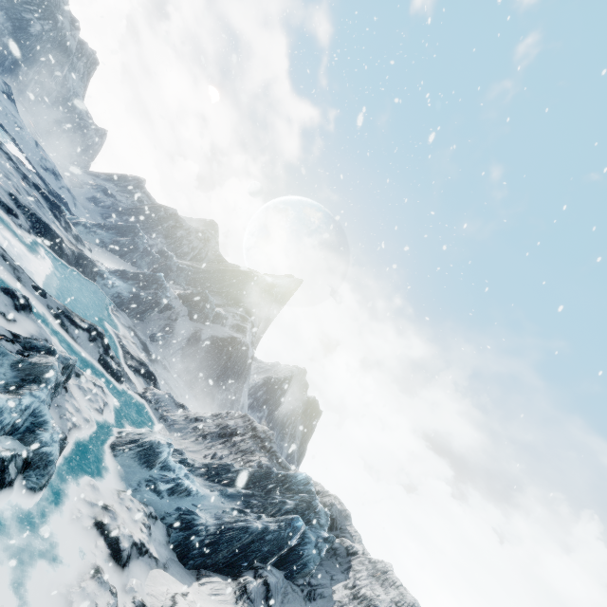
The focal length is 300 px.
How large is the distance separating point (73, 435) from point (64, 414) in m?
0.74

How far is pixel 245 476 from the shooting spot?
50.7 feet

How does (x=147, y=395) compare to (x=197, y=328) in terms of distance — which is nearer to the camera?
(x=147, y=395)

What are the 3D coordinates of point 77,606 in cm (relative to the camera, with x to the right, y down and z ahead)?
(-452, 606, 607)

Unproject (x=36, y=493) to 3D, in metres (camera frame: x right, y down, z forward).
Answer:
(-6.12, 4.36, 6.96)

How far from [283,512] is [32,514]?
10.3 m

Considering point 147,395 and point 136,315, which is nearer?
point 147,395

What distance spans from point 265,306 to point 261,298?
2.30 m

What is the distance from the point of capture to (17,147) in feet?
156

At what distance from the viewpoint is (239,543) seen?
11562 millimetres

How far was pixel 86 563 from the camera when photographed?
704 cm

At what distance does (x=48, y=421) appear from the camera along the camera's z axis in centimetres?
793

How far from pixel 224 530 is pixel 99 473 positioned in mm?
5129

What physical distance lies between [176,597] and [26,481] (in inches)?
204

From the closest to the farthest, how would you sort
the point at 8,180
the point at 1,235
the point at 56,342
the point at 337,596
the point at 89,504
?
the point at 89,504 < the point at 337,596 < the point at 56,342 < the point at 1,235 < the point at 8,180

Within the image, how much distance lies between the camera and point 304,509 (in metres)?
14.8

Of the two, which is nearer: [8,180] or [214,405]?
[8,180]

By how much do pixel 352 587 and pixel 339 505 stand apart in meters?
6.04

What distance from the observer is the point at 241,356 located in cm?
4781

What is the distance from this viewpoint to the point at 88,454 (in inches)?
415

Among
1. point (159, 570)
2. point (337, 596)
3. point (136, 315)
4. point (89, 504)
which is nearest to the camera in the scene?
point (89, 504)

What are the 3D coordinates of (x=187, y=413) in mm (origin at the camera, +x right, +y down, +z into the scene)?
(-8266, 7794, 21594)

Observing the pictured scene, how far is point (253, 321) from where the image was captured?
193 ft
